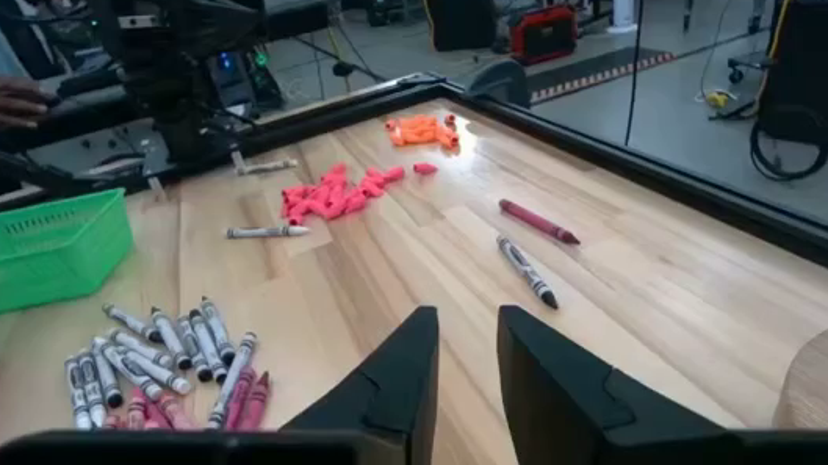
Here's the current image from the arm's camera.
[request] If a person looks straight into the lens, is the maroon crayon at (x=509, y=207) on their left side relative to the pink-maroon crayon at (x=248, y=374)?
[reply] yes
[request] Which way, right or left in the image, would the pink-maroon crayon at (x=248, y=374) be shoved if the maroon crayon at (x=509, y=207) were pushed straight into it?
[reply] left
